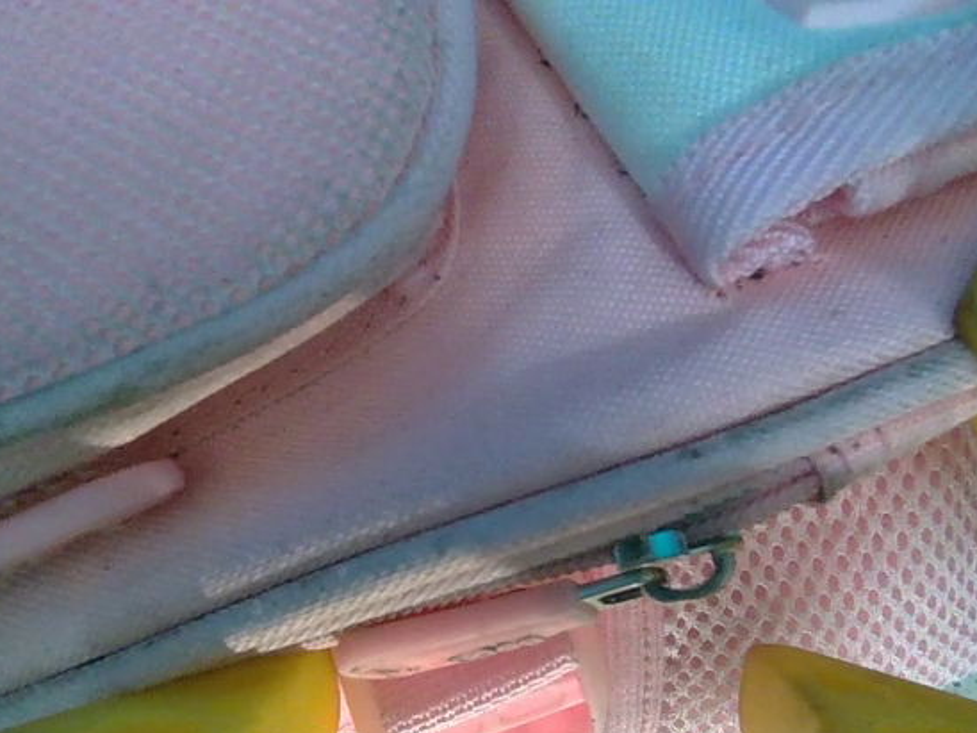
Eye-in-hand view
Robot, is the bag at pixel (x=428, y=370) under 6 centimetres from your finger tips? Answer yes or no.
Answer:
yes
